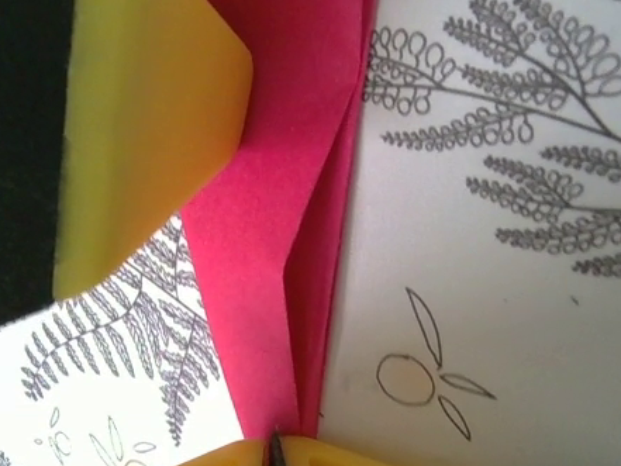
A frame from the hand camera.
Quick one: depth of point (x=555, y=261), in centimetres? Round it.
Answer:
7 centimetres
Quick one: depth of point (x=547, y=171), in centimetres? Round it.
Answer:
7 centimetres
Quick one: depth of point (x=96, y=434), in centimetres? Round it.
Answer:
12 centimetres
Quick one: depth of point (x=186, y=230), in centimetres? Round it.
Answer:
9 centimetres
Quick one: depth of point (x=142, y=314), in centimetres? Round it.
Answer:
10 centimetres
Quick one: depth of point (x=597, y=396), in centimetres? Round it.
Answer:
7 centimetres
